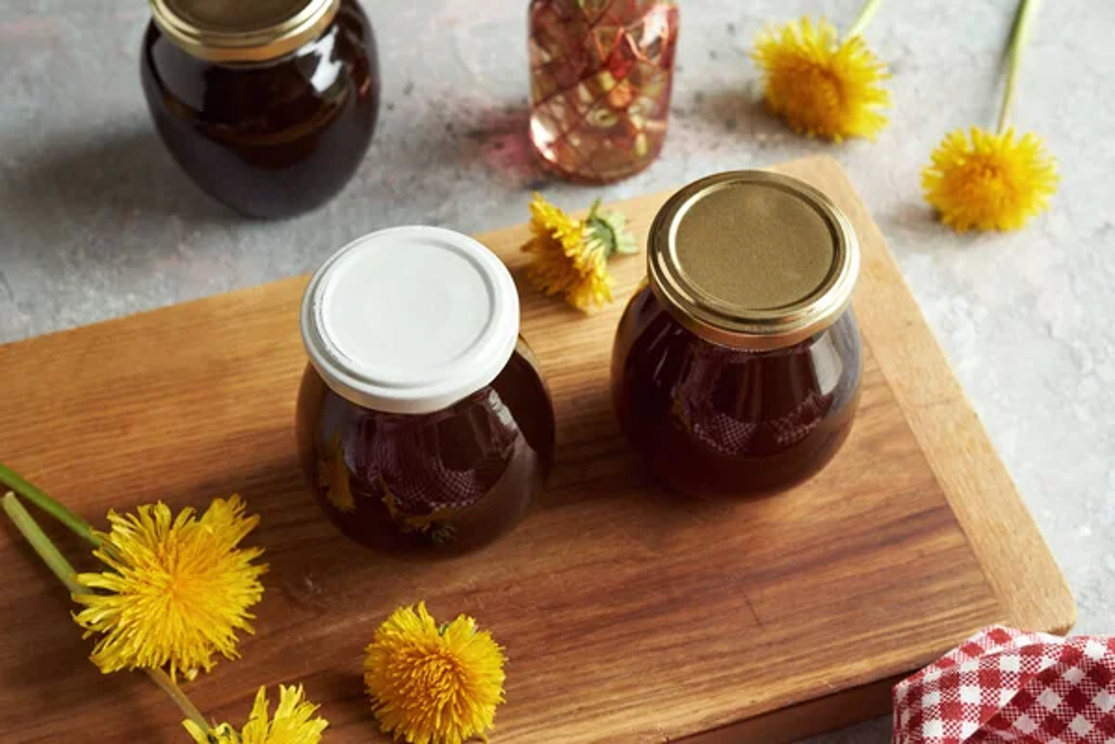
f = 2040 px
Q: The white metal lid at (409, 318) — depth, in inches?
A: approx. 21.9 in
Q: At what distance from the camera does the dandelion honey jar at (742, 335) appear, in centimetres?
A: approx. 55.6 cm
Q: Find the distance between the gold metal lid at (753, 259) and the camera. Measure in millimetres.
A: approx. 568 mm
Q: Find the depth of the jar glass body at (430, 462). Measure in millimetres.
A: approx. 567 mm
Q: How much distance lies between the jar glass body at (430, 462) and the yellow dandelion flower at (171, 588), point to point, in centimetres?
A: approx. 8.9 cm
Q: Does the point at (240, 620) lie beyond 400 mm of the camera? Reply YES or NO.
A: YES
